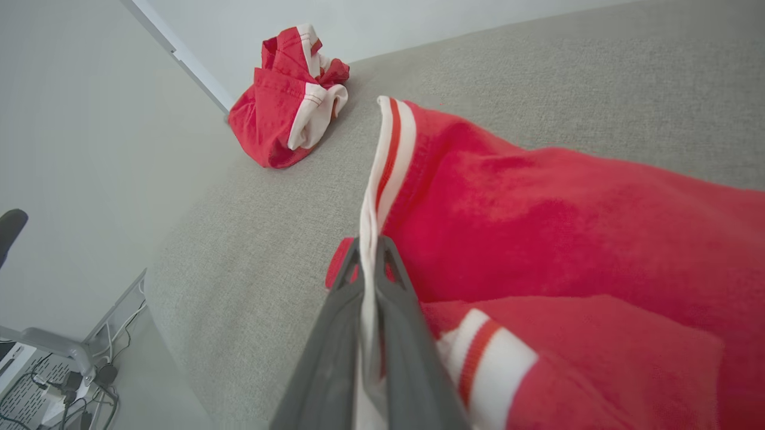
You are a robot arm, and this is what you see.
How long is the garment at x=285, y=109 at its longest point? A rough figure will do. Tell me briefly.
At its longest, the garment at x=285, y=109 measures roughly 14 cm.

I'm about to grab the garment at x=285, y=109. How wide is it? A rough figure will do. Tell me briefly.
A grasp on the garment at x=285, y=109 requires a jaw opening of about 9 cm.

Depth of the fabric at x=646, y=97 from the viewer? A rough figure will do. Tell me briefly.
The range from the camera to the fabric at x=646, y=97 is 16 cm.

